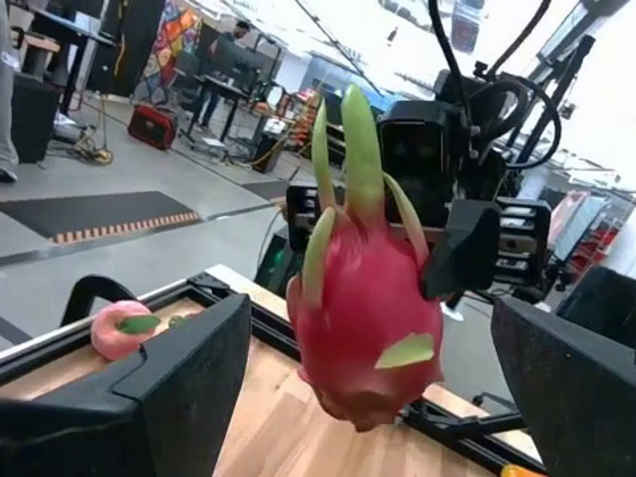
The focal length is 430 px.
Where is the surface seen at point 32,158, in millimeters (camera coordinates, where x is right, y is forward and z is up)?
(-2160, 3354, 609)

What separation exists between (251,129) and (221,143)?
0.45m

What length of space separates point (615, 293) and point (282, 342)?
7.296 ft

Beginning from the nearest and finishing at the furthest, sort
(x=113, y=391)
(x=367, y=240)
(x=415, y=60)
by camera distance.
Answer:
1. (x=113, y=391)
2. (x=367, y=240)
3. (x=415, y=60)

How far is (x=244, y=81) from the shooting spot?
17.978 ft

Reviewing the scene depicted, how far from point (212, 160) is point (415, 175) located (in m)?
5.59

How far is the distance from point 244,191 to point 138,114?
5.140 feet

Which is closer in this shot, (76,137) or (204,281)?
(204,281)

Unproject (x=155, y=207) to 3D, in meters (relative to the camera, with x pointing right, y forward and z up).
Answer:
(-1.306, 3.542, 0.252)

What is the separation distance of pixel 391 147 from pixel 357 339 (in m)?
0.16

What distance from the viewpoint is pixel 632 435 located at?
60 mm

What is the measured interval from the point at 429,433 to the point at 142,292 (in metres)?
2.02

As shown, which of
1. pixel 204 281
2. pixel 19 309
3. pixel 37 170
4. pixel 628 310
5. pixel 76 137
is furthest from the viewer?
pixel 76 137

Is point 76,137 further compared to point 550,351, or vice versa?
point 76,137

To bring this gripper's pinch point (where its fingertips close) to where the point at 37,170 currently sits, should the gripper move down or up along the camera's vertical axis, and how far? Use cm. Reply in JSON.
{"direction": "up", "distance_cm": 52.8}

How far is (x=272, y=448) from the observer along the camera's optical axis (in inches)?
20.92

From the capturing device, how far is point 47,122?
10.967 feet

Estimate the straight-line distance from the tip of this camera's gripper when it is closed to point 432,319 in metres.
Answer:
0.09

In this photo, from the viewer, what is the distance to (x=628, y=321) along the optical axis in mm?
2197

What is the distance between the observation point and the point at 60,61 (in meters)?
3.80

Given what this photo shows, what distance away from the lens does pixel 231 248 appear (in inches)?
133.72

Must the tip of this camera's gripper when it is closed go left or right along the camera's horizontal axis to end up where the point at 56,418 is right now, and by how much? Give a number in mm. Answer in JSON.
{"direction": "left", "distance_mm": 43}

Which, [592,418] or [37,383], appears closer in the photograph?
[592,418]

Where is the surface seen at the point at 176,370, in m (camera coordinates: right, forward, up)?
(-0.022, 0.069, -0.021)

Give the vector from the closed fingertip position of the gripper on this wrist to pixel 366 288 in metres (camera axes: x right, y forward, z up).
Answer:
(0.003, 0.063, 0.000)

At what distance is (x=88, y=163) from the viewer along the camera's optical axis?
3.83 meters

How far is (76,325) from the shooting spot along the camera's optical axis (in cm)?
56.7
